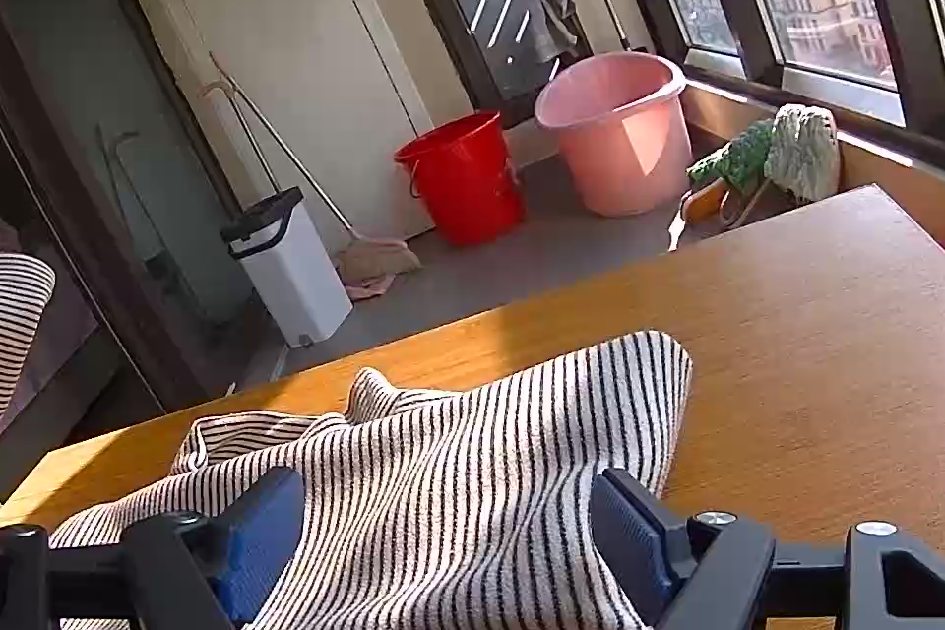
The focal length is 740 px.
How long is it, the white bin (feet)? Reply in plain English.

Roughly 1.4 ft.

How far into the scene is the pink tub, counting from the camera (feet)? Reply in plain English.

Maybe 5.9 ft.

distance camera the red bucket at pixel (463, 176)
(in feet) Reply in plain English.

That's 6.8 ft.

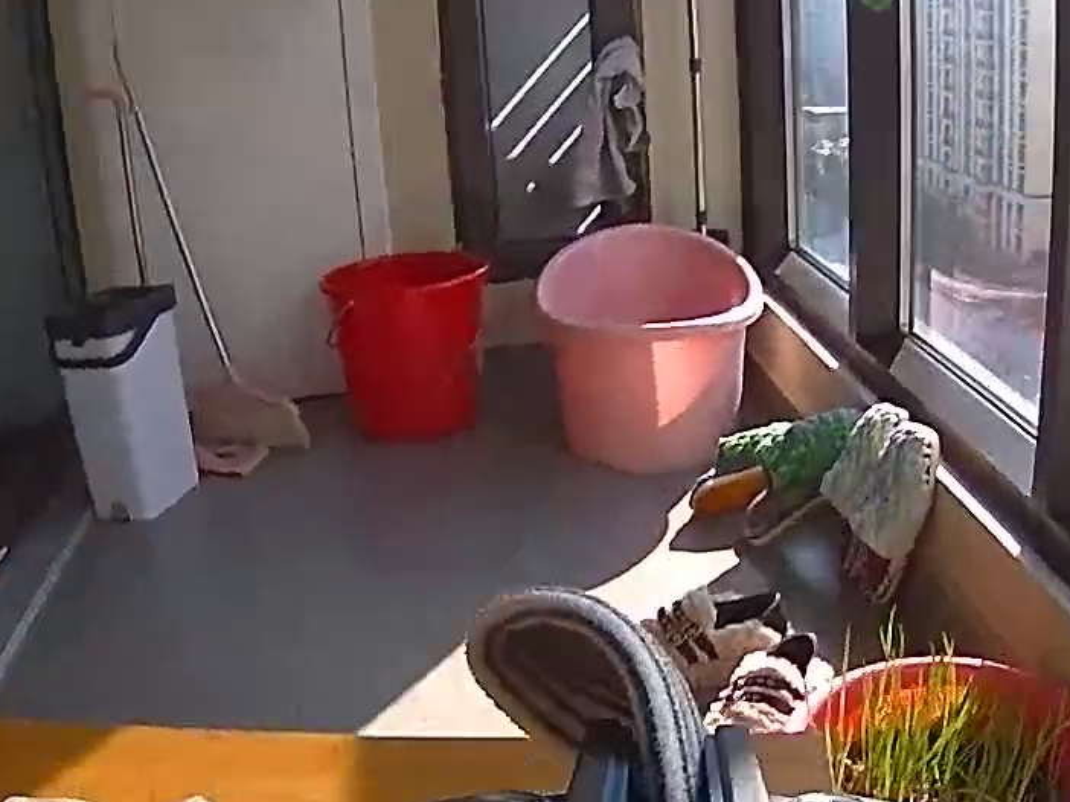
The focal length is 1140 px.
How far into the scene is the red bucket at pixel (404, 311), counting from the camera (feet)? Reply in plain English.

Maybe 6.9 ft.

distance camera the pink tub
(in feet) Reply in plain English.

That's 7.3 ft.

